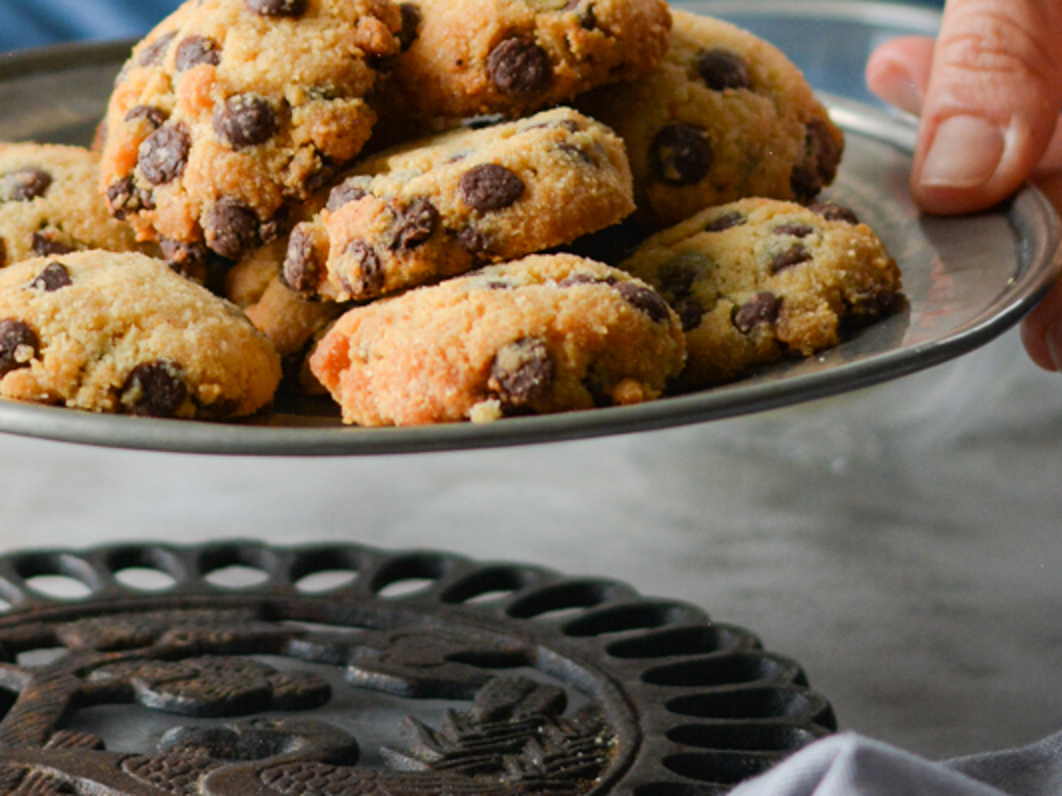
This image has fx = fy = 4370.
[INFO] max dimension of the chocolate chip cookie at (503, 349): 6.9cm.
[INFO] camera depth of the cast iron trivet at (221, 751): 82.0cm.
